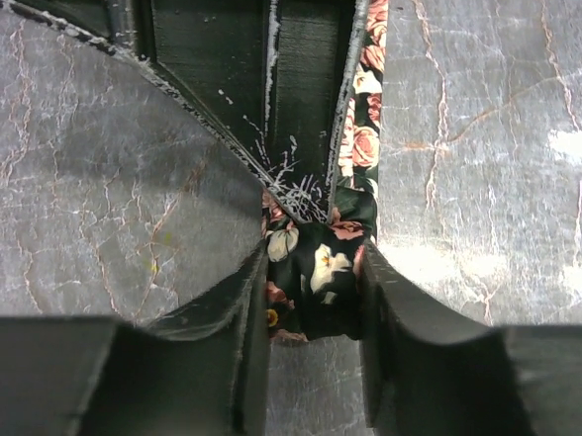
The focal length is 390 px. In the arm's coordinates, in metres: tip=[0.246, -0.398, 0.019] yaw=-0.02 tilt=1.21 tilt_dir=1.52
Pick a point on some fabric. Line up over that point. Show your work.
Fabric: pixel (313, 295)
Where the gripper would land: (318, 248)
Gap right in the image ≈ -0.003 m
Gap up in the image ≈ -0.020 m
Image right, in the arm's axes = (cos(yaw), sin(yaw)) = (cos(-0.02), sin(-0.02)) = (1.000, -0.020)
Image up, in the arm's axes = (-sin(yaw), cos(yaw)) = (0.020, 1.000)
Move = gap right × image right + gap up × image up = -0.003 × (1.000, -0.020) + (-0.020) × (0.020, 1.000) = (-0.003, -0.020) m
Target = tip + move = (0.246, -0.398) + (-0.003, -0.020) = (0.243, -0.418) m
Distance to move = √((-0.003)² + (-0.020)²) = 0.02022 m
Lined up before moving (within 0.02 m)? 0.02022 ≥ 0.02, so no
